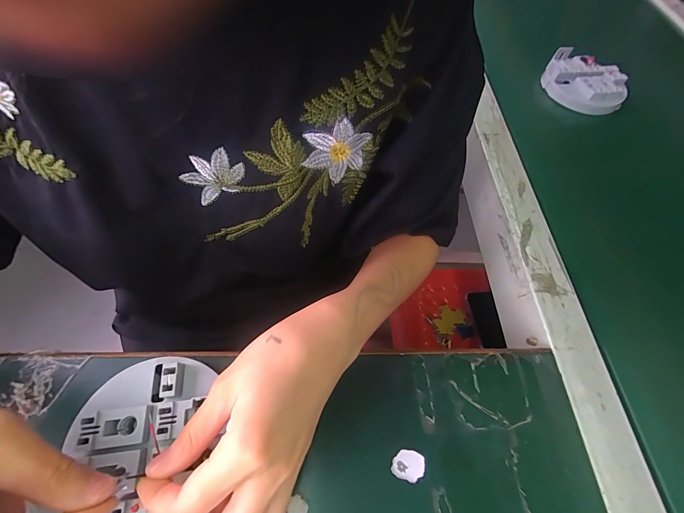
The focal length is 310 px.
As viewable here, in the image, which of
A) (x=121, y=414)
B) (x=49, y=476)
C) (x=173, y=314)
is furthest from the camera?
(x=173, y=314)

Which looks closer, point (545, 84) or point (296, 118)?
point (296, 118)

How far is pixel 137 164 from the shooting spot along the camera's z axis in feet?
0.612

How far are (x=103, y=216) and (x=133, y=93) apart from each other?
8.9 cm

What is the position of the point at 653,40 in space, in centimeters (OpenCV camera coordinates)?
(68.0, -47.2, 67.6)

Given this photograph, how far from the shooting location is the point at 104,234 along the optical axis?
0.701 ft

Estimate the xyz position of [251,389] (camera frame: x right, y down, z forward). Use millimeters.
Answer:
(-46, 68, 159)

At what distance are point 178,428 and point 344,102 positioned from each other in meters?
0.222

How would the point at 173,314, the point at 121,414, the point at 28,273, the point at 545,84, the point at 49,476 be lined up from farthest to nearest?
the point at 28,273, the point at 545,84, the point at 173,314, the point at 121,414, the point at 49,476

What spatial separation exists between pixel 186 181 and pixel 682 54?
891mm

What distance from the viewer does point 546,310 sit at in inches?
10.26

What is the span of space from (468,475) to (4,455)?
0.244 m

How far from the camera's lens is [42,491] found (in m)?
0.137

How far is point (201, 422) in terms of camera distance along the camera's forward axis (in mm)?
168

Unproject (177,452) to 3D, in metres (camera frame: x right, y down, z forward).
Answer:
(-0.088, 0.105, 0.166)

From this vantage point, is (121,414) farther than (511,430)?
No

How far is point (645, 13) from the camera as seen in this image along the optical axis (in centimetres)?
73.5

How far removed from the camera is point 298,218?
236 millimetres

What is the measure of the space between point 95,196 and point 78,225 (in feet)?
0.093

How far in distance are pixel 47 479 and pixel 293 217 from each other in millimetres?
187

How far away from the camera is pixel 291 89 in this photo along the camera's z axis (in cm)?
17.3

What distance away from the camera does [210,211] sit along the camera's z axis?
0.736 feet

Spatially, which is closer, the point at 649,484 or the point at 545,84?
the point at 649,484
